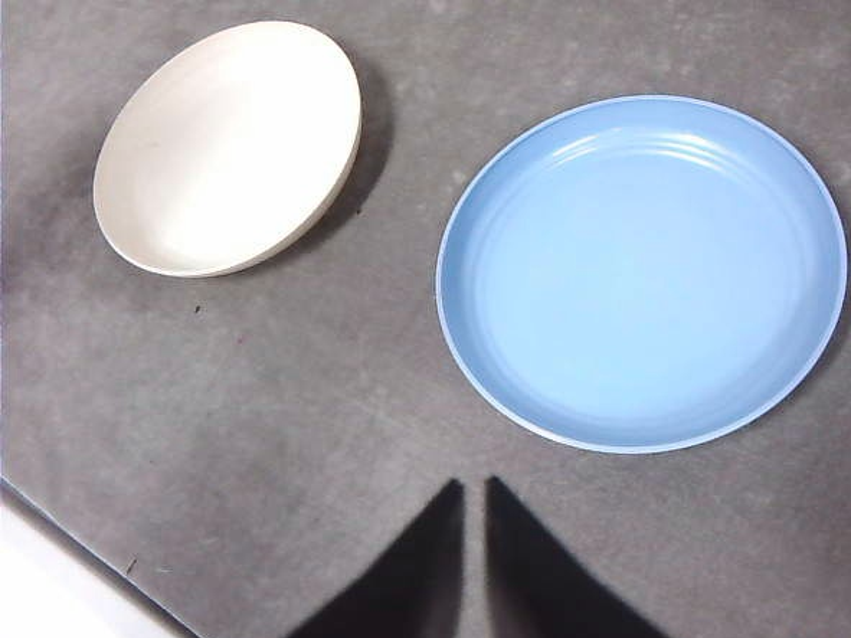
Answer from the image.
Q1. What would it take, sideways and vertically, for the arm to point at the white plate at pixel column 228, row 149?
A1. Left 17.3 cm / up 3.4 cm

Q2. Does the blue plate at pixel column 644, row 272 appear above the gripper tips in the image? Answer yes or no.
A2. Yes

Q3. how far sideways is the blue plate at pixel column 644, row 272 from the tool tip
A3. Right 9.1 cm

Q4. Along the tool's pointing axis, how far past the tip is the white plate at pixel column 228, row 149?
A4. 37.6 cm

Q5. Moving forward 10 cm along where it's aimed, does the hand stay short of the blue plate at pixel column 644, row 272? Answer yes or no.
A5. Yes

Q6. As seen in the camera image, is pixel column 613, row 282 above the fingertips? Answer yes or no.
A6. Yes

